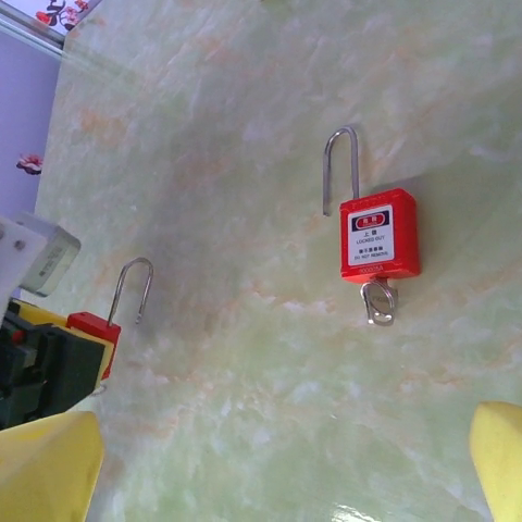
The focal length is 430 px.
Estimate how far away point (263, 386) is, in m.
0.287
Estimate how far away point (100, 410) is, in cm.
42.2
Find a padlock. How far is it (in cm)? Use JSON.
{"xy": [378, 241], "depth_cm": 22.4}
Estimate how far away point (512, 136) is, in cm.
20.8
